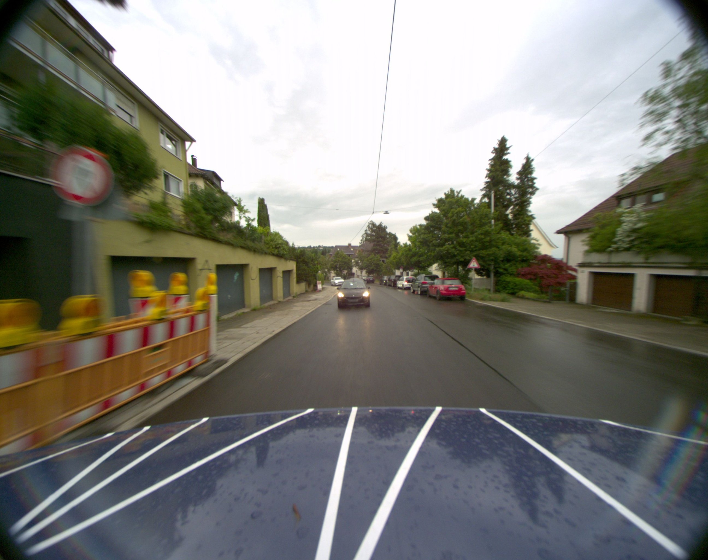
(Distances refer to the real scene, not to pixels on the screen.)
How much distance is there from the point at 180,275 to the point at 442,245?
1747 centimetres

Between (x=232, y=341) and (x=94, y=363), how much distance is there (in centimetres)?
421

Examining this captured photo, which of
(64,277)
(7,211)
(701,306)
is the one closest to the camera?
(7,211)

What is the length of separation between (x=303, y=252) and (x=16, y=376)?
20.9 metres

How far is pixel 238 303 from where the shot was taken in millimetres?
11357

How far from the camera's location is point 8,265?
3.68 m

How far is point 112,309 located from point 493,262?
2158 cm

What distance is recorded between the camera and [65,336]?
2625 mm

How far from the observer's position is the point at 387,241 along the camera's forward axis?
61.8 metres

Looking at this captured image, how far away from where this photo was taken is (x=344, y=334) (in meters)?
7.36

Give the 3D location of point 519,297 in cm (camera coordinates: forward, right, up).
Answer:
(1761, 1166, -105)

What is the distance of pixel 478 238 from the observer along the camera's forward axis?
17.7m

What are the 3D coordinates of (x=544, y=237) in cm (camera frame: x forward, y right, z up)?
(3047, 2314, 554)

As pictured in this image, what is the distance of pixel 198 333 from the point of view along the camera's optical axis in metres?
4.01

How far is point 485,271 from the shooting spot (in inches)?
935

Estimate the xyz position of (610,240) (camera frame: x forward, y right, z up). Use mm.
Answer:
(12711, 13031, 2149)

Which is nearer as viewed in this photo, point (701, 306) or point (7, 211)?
point (7, 211)

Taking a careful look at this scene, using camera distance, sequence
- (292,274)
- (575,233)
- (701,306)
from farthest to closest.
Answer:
(575,233)
(292,274)
(701,306)

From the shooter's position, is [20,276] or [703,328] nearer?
[20,276]

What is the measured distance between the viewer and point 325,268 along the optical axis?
75481mm

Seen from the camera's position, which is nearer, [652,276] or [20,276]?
[20,276]

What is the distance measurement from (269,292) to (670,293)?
1930 cm

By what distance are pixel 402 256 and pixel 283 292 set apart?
25.2 meters
